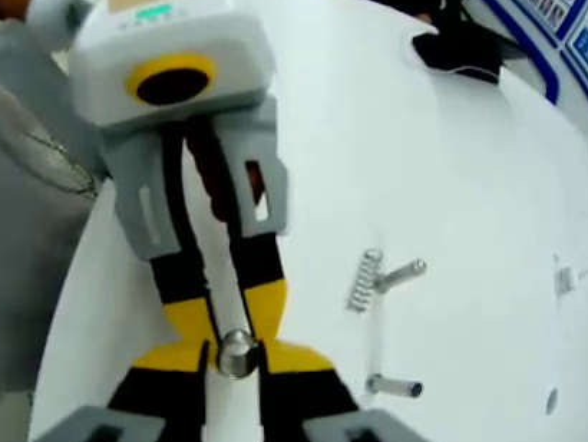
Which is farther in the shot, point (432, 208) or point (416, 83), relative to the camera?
point (416, 83)

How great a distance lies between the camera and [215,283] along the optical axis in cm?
21.6

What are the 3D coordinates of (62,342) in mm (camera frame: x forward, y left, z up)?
(166, 169, -98)

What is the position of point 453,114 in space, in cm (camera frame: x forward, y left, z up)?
(37.8, -24.1, 14.6)

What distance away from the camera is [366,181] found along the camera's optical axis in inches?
11.26

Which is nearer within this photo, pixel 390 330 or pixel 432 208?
pixel 390 330

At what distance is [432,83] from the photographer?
0.397 metres

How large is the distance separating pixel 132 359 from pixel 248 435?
0.101 metres

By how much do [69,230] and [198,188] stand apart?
0.156 meters

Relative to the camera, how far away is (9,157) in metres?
0.167

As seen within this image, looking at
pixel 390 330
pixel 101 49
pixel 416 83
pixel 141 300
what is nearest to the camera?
pixel 101 49

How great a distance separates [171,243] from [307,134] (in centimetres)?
20.5

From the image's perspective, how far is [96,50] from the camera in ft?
0.185

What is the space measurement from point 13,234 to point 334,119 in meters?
0.334

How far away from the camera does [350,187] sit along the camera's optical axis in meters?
0.279

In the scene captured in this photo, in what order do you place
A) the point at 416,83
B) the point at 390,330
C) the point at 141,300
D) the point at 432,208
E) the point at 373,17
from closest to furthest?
the point at 141,300 < the point at 390,330 < the point at 432,208 < the point at 416,83 < the point at 373,17

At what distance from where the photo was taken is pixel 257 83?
4.07 inches

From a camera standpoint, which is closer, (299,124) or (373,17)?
(299,124)

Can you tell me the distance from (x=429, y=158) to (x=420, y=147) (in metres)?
0.017

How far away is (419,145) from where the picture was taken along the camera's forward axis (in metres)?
0.327

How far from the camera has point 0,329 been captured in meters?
0.153

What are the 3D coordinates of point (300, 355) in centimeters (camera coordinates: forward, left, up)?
(9.3, -0.4, -4.4)

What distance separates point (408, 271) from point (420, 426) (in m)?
0.150
